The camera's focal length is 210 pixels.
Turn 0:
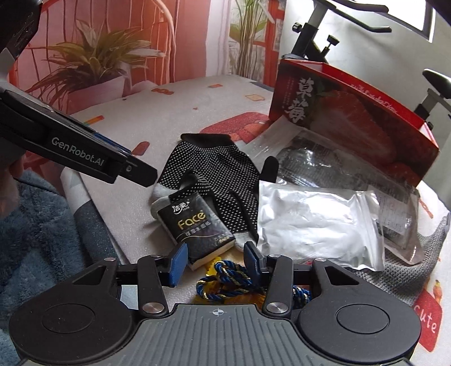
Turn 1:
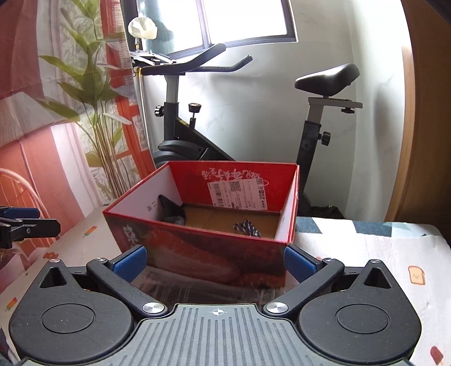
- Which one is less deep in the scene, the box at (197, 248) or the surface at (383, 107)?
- The box at (197, 248).
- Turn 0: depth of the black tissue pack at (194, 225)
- Approx. 0.189 metres.
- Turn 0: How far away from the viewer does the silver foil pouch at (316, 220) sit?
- Approx. 0.206 metres.
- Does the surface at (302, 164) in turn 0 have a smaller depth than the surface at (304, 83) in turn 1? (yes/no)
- Yes.
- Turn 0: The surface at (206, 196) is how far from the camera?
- Approx. 0.234 metres.
